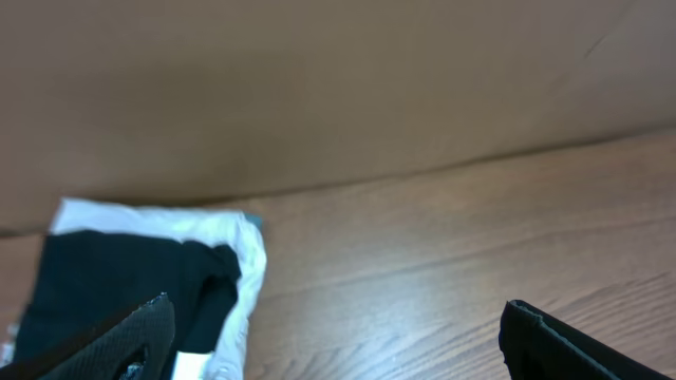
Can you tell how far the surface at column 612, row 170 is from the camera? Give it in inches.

Somewhere near 25.5in.

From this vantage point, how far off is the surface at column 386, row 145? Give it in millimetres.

It's about 510mm away.

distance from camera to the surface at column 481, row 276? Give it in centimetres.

53.1cm.

